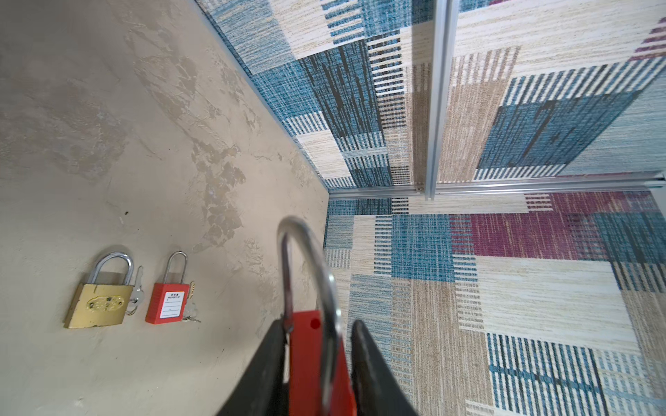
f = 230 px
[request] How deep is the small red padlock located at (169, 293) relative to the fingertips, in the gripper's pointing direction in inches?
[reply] Around 6.5 inches
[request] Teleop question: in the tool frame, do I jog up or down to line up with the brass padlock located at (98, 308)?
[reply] Down
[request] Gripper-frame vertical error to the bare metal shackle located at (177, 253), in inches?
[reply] Down 5.0 inches
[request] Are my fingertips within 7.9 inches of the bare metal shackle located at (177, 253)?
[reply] Nope
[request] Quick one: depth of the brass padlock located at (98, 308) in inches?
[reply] Around 9.5 inches
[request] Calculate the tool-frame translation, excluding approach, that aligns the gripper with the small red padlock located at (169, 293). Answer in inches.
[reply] Left 7.7 inches, down 6.1 inches
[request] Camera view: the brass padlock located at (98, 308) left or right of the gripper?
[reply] Left
